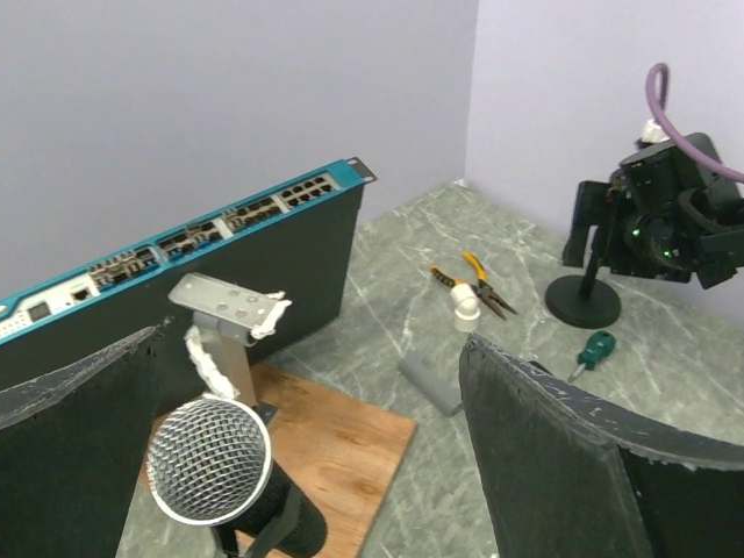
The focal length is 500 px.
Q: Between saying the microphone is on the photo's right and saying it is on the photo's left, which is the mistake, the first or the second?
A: the first
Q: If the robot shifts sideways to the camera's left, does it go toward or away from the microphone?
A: toward
